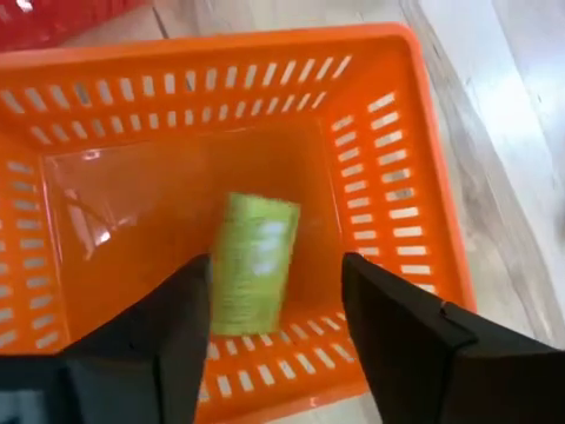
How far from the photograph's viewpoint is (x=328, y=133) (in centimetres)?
17.8

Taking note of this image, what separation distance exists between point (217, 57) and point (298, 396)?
0.11 metres

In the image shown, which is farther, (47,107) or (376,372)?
(47,107)

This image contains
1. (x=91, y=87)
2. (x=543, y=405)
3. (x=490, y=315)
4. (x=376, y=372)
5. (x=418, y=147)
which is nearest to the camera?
(x=543, y=405)

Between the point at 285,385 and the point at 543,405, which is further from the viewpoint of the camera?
the point at 285,385

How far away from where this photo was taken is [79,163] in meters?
0.15

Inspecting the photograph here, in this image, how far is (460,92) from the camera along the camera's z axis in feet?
0.69

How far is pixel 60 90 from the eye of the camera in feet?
0.36

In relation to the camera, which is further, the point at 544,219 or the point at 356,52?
the point at 544,219

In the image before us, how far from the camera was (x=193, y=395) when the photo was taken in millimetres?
81

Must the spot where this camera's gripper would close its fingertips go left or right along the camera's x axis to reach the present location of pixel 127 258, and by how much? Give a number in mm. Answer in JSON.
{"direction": "left", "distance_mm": 65}

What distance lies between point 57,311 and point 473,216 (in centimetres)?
19.8

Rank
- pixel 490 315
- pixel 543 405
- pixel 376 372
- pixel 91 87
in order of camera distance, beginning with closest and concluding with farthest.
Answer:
pixel 543 405 → pixel 376 372 → pixel 91 87 → pixel 490 315

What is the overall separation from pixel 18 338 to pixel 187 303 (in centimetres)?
7.6

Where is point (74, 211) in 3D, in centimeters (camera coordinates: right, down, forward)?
(-8.4, 0.0, 14.9)

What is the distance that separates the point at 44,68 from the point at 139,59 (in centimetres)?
2.6

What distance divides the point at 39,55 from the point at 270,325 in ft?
0.37

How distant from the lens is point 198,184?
0.536 feet

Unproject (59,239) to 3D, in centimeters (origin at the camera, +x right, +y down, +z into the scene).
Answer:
(-9.0, 1.1, 14.6)

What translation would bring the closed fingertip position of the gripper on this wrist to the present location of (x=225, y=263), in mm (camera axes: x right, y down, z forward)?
(-21, 0, 27)

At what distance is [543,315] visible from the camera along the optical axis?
0.21 meters

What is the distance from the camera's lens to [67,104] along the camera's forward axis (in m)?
0.12

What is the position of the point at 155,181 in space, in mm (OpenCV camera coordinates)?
(-54, -13, 158)

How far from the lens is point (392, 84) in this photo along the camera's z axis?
142 millimetres

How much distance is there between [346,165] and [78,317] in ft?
0.43

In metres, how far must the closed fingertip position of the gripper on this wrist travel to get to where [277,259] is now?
0.03

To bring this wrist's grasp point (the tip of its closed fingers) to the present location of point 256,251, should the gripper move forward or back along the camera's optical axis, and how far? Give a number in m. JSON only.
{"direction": "forward", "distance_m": 0.027}
